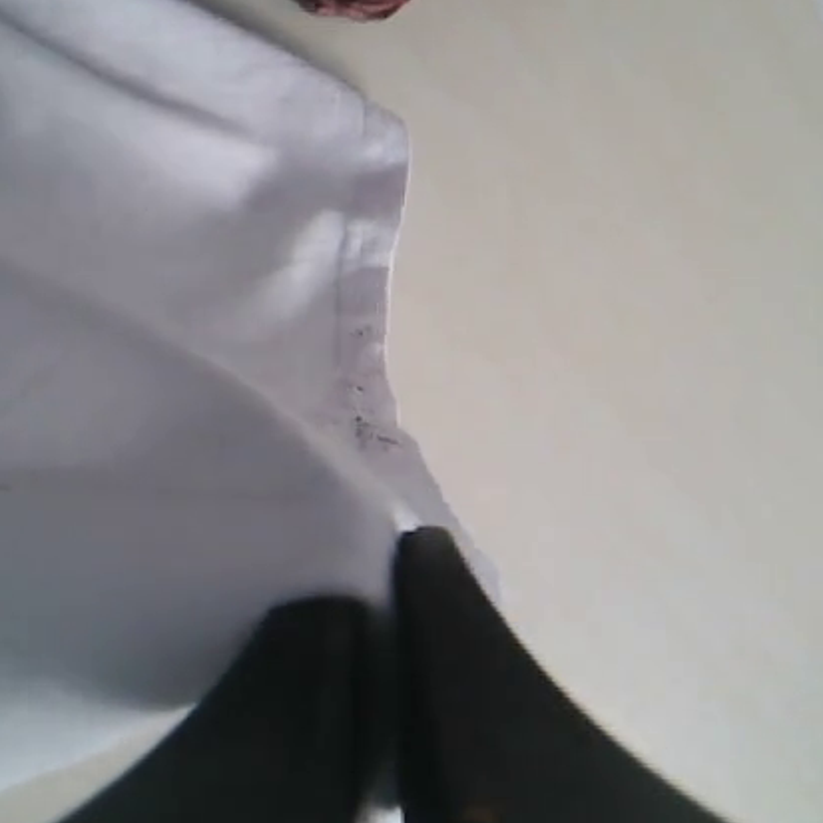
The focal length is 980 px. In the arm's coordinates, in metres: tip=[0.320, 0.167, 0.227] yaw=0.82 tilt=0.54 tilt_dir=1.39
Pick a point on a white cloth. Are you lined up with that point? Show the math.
White cloth: at (70, 232)
Spot straight below the gripper: (68, 391)
Gap right in the image ≈ 0.005 m
Gap up in the image ≈ 0.047 m
Image right, in the arm's axes = (cos(yaw), sin(yaw)) = (cos(0.82), sin(0.82)) = (0.682, 0.731)
Image up, in the arm's axes = (-sin(yaw), cos(yaw)) = (-0.731, 0.682)
Move = gap right × image right + gap up × image up = 0.005 × (0.682, 0.731) + 0.047 × (-0.731, 0.682) = (-0.031, 0.036) m
New position = tip + move = (0.320, 0.167) + (-0.031, 0.036) = (0.289, 0.203) m
Length of the move = √((-0.031)² + 0.036²) = 0.048 m
Lined up (within 0.02 m)? 0.048 ≥ 0.02, so no
